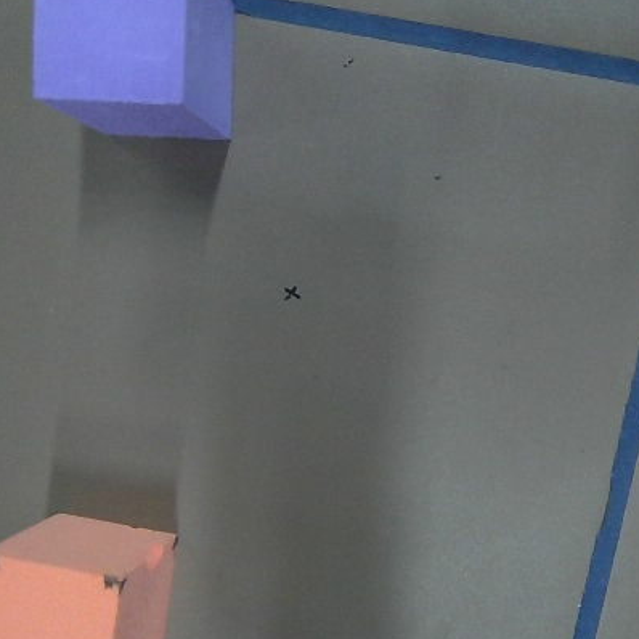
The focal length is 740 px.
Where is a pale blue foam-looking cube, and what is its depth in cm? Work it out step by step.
Pixel: (127, 61)
Edges: (34, 65), (231, 65)
Apparent size = 231 - 34 = 197 px
Physical size ~ 8.0 cm
Depth = focal length * physical size / apparent size = 740 * 8.0 / 197 = 30.1 cm
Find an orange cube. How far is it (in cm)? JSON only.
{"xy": [71, 607], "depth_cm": 29.6}
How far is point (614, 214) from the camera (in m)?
0.330
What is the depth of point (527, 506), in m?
0.344
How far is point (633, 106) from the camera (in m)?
0.326
